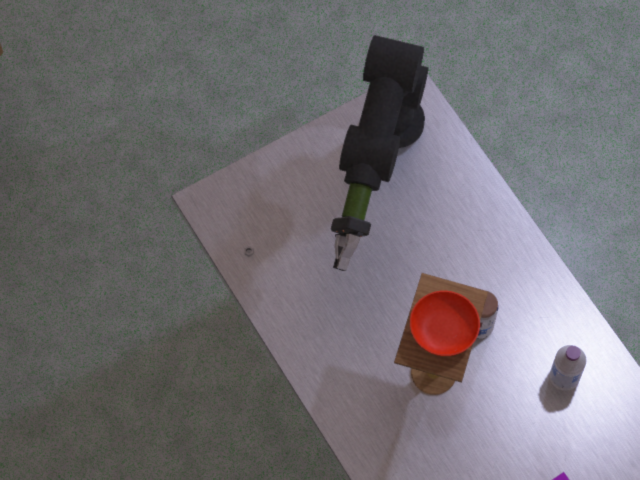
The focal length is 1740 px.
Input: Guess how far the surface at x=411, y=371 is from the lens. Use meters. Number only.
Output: 3.7
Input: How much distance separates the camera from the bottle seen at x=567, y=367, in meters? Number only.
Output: 3.6
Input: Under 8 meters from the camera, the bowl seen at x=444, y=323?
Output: yes
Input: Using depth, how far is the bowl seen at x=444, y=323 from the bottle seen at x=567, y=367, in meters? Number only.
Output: 0.3
